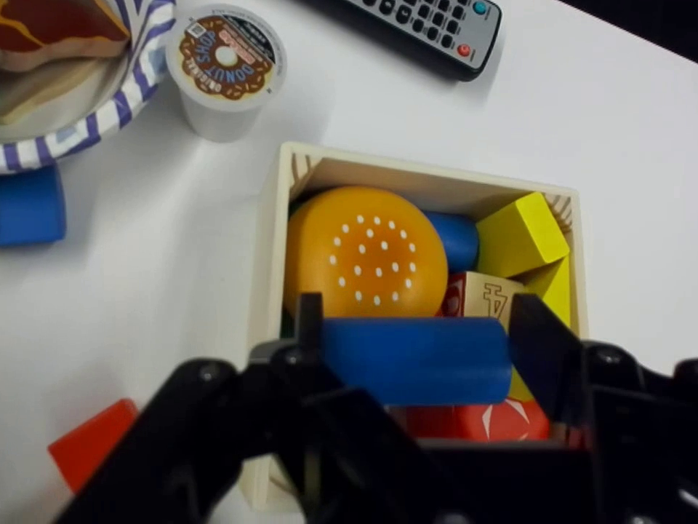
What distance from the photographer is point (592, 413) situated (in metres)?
0.10

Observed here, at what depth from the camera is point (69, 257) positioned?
23.0 centimetres

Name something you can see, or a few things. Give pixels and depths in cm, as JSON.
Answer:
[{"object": "small wooden box", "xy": [266, 270], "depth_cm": 20.5}, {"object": "blue block", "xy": [415, 360], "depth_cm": 17.0}, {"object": "white plate", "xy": [30, 152], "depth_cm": 20.0}, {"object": "small cup", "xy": [226, 73], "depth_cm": 22.1}]

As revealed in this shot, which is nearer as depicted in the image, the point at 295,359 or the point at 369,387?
the point at 295,359

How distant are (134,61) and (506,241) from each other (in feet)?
0.60

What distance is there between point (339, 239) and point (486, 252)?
8.5 cm

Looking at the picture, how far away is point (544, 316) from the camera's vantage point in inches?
5.80

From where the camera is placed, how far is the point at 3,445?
20.8 centimetres

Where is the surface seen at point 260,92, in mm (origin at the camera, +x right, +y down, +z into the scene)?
(-38, -72, 225)

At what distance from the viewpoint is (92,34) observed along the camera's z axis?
0.759ft

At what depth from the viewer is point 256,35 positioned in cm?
23.0

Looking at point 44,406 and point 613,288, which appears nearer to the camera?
point 44,406

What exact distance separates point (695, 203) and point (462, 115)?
0.16 meters

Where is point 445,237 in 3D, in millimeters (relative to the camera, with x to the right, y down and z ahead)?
(44, -11, 252)

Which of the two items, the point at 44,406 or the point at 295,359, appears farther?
the point at 44,406

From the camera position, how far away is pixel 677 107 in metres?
0.36

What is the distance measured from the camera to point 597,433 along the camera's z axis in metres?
0.09
